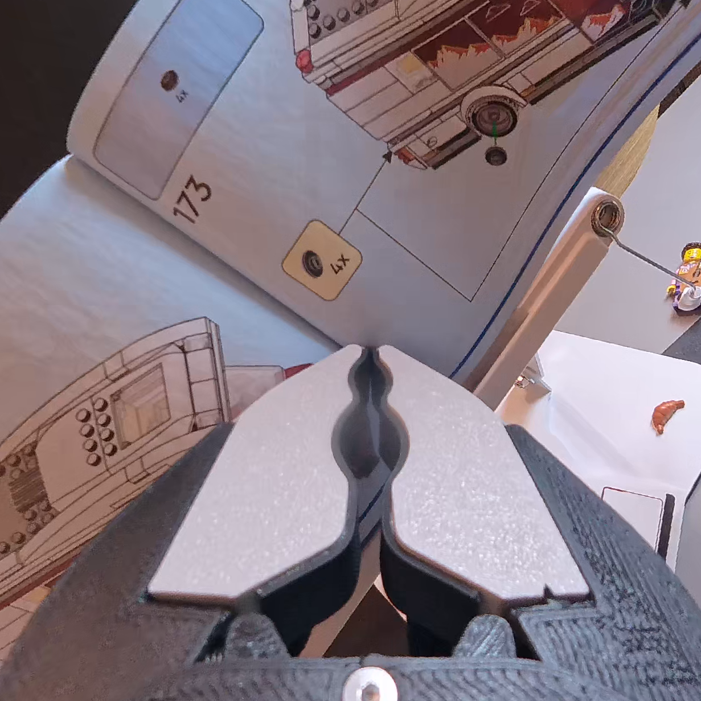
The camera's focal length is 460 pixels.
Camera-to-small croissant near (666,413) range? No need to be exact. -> 24 cm.
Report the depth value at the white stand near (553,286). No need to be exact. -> 15 cm.
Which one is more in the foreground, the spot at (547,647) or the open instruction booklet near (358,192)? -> The spot at (547,647).
